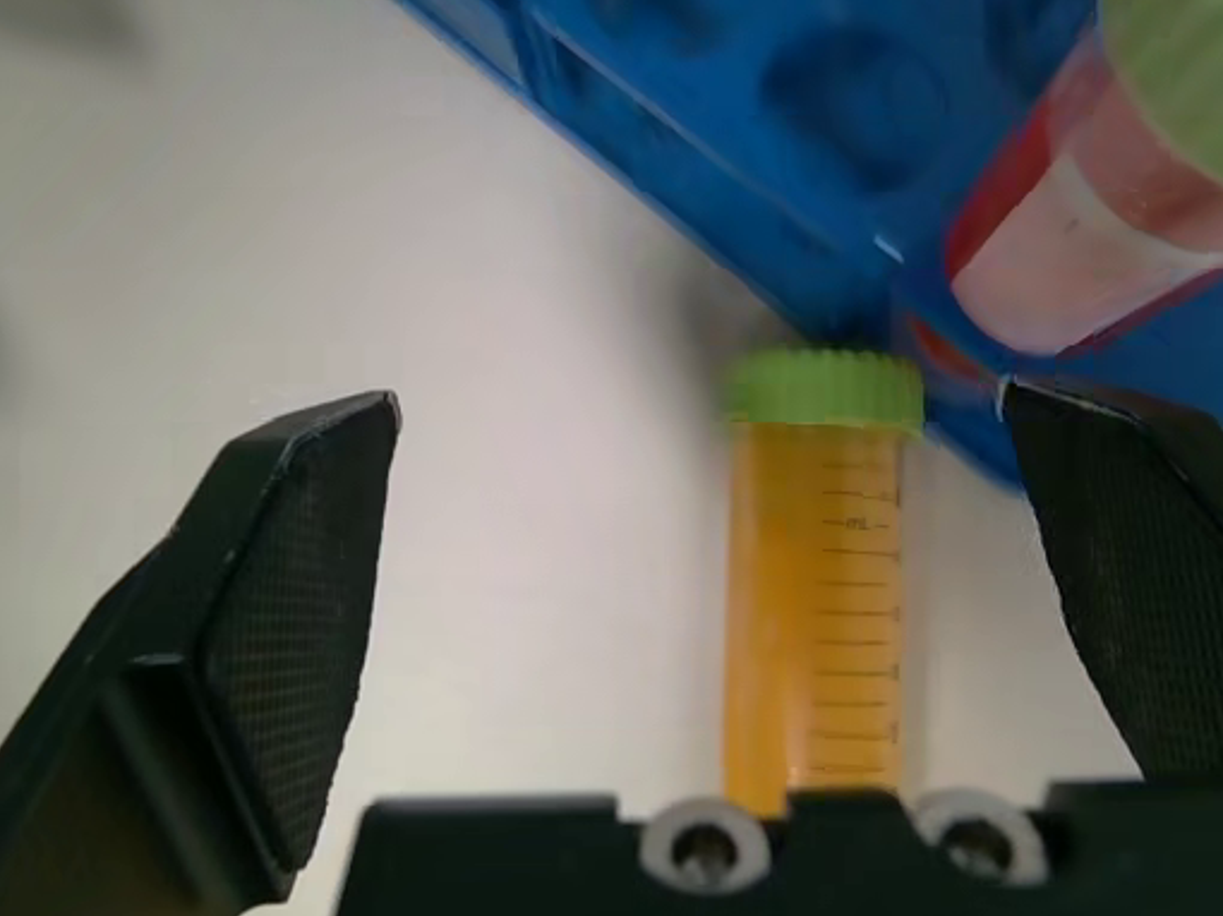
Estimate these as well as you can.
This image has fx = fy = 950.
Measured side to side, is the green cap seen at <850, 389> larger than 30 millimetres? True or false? false
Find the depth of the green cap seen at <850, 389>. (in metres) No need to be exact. 0.15 metres
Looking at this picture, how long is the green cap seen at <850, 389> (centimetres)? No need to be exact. 3 centimetres
